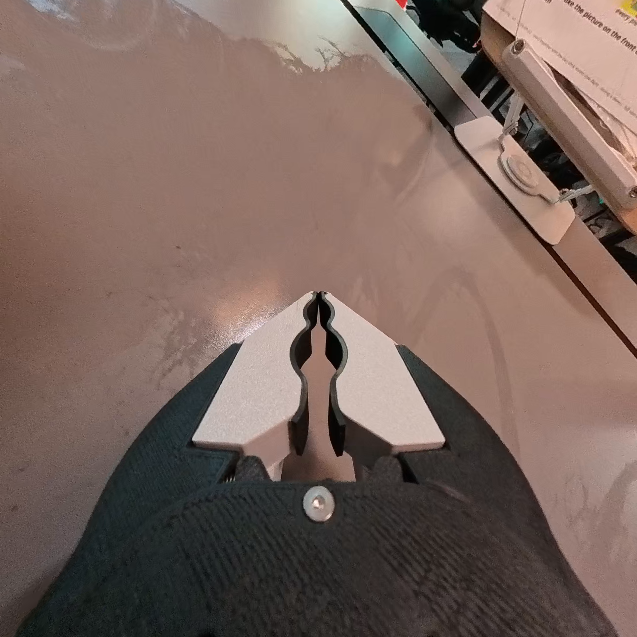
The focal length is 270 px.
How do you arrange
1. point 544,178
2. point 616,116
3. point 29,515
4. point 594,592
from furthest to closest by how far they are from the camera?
point 544,178, point 616,116, point 594,592, point 29,515

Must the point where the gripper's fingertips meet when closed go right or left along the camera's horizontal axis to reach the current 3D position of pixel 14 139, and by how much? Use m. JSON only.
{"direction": "left", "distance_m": 0.186}

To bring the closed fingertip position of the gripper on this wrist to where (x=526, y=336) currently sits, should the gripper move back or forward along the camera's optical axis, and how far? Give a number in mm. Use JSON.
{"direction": "forward", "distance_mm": 134}

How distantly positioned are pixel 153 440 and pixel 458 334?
0.251 m

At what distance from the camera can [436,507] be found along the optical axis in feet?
0.162

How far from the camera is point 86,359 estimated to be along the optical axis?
0.456ft

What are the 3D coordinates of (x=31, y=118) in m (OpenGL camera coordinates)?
(-0.185, 0.129, -0.172)

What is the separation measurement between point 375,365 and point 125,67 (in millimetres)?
306

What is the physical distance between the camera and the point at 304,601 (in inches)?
1.54

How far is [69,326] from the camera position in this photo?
5.55 inches

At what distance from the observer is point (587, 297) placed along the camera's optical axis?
370 millimetres

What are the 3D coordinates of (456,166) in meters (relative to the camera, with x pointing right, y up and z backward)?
(0.188, 0.208, -0.365)

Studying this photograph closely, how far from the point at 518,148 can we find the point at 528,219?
175 millimetres

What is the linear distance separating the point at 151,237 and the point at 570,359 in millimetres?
424

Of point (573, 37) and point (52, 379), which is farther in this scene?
point (573, 37)

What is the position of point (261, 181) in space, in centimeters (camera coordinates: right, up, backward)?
(-4.8, 11.6, -22.6)

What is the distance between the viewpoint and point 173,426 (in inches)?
2.64

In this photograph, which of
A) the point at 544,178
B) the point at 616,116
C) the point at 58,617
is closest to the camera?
the point at 58,617

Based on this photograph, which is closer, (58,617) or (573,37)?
(58,617)

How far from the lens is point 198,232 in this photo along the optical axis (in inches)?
7.39

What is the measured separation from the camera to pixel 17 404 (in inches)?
4.85

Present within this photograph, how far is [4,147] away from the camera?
0.160m

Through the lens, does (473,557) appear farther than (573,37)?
No

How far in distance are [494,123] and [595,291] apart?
0.321 meters

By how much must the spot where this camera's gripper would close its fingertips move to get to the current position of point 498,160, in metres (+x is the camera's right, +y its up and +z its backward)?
(0.277, 0.229, -0.260)

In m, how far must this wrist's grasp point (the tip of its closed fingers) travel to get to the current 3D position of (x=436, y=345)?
0.137

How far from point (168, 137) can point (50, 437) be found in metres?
0.212
